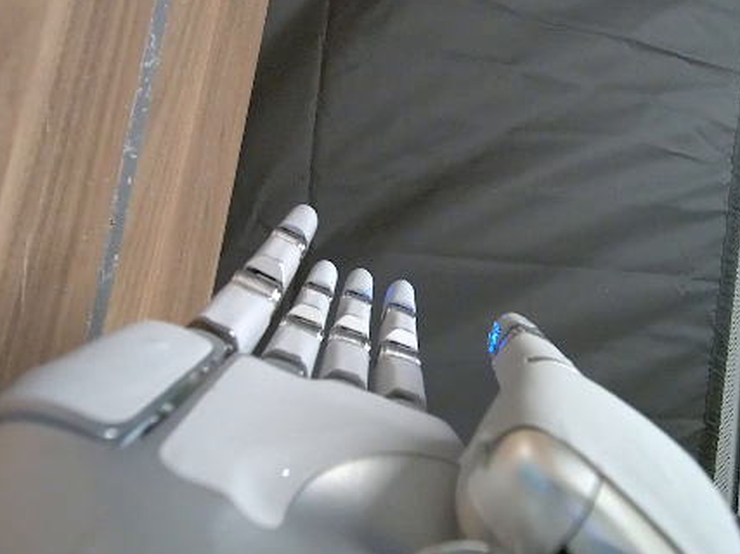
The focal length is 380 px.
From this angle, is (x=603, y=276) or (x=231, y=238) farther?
(x=603, y=276)

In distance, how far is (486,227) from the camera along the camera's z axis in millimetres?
593

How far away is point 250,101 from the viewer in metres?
0.537

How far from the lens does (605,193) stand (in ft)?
2.060

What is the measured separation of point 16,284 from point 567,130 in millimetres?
686

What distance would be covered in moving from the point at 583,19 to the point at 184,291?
704 mm

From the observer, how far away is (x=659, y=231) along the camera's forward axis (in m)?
0.643

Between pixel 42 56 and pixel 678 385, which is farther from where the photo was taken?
pixel 678 385

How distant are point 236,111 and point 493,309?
434 millimetres

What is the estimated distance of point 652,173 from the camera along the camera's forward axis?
2.109ft

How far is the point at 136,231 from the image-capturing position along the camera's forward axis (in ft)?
0.882

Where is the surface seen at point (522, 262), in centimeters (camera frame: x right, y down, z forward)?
(24.1, -2.1, 60.1)

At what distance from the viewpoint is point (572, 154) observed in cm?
61.9

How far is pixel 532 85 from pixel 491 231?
8.82 inches

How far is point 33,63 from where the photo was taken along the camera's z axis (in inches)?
6.42

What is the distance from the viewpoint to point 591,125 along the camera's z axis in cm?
62.6

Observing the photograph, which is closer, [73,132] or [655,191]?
[73,132]

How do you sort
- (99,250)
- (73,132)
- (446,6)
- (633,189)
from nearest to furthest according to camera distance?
1. (73,132)
2. (99,250)
3. (446,6)
4. (633,189)

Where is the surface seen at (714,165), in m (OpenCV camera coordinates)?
(0.603, -0.180, 0.663)

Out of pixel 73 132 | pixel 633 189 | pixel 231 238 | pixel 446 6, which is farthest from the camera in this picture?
pixel 633 189

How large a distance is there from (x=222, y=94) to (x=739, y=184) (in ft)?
2.782

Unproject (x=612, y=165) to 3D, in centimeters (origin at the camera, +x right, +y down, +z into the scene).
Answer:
(40.1, -16.9, 63.1)

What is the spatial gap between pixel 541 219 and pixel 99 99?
57.6cm
